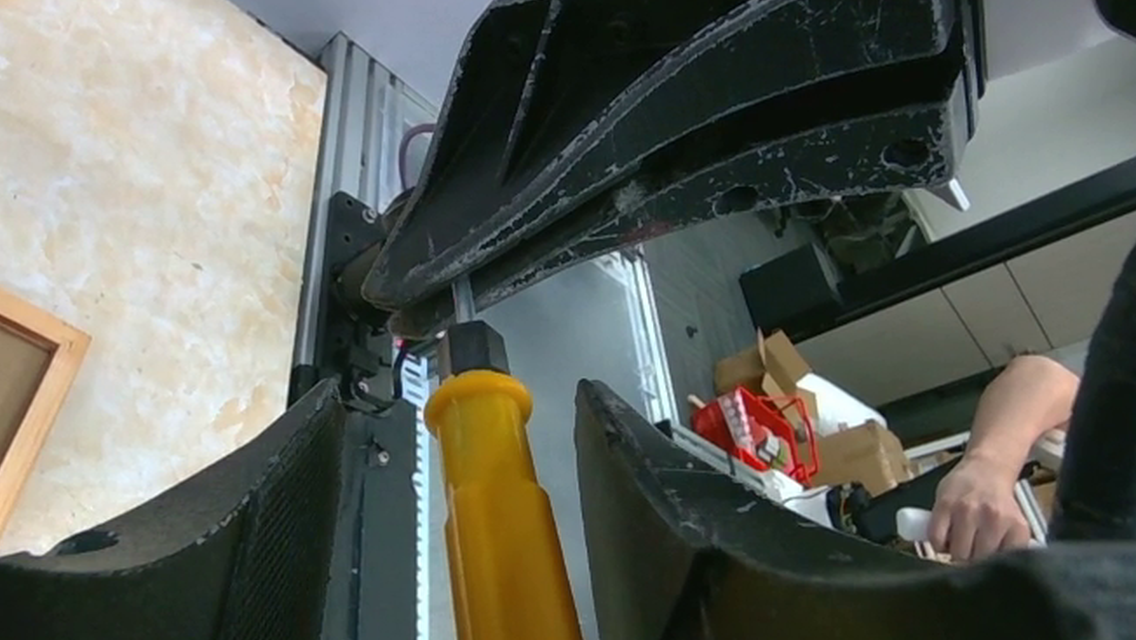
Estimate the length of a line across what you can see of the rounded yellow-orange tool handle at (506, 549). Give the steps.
True size ≈ 1.6 cm
Opposite edges: (448, 558), (559, 541)
Apparent size = √((559 − 448)² + (558 − 541)²) = 112 px
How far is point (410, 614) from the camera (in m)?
0.521
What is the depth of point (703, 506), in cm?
8.6
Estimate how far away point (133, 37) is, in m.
0.561
